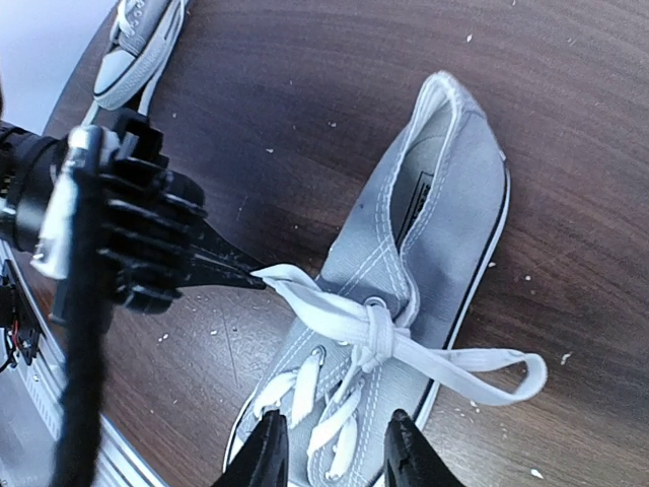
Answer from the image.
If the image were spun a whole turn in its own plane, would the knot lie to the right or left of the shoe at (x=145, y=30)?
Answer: Right.
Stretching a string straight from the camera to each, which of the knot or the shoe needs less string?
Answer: The knot.
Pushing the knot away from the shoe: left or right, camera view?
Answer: Right.
